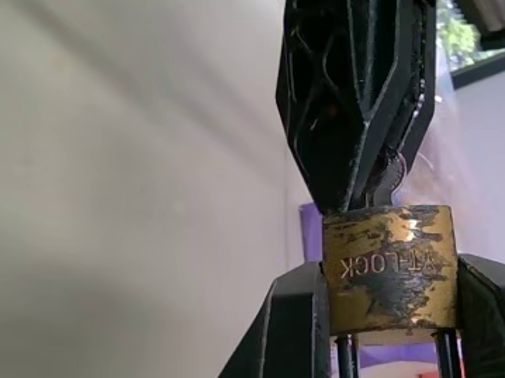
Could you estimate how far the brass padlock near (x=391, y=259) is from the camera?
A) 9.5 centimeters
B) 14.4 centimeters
A

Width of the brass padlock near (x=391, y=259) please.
2.3 centimeters

